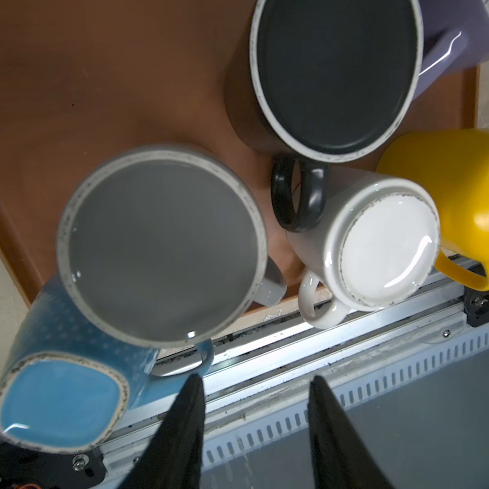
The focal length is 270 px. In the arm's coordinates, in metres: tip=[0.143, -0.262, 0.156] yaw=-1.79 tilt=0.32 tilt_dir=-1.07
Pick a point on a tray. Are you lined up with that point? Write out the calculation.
Tray: at (59, 84)
Where the gripper would land: (220, 256)
Error right in the picture ≈ -0.096 m
Error up in the picture ≈ 0.116 m
Picture right, in the arm's axes = (cos(yaw), sin(yaw)) = (cos(-1.79), sin(-1.79)) = (-0.217, -0.976)
Picture up, in the arm's axes = (-sin(yaw), cos(yaw)) = (0.976, -0.217)
Move = error right × picture right + error up × picture up = -0.096 × (-0.217, -0.976) + 0.116 × (0.976, -0.217) = (0.134, 0.069) m
New position = tip + move = (0.143, -0.262) + (0.134, 0.069) = (0.277, -0.193) m
Distance to move = √(0.134² + 0.069²) = 0.151 m
Lined up (within 0.02 m)? 0.151 ≥ 0.02, so no
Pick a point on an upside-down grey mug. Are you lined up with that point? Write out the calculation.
Upside-down grey mug: at (161, 241)
Where the gripper would land: (220, 256)
Error right in the picture ≈ -0.032 m
Error up in the picture ≈ 0.045 m
Picture right, in the arm's axes = (cos(yaw), sin(yaw)) = (cos(-1.79), sin(-1.79)) = (-0.217, -0.976)
Picture up, in the arm's axes = (-sin(yaw), cos(yaw)) = (0.976, -0.217)
Move = error right × picture right + error up × picture up = -0.032 × (-0.217, -0.976) + 0.045 × (0.976, -0.217) = (0.051, 0.021) m
New position = tip + move = (0.143, -0.262) + (0.051, 0.021) = (0.194, -0.241) m
Distance to move = √(0.051² + 0.021²) = 0.055 m
Lined up (within 0.02 m)? 0.055 ≥ 0.02, so no
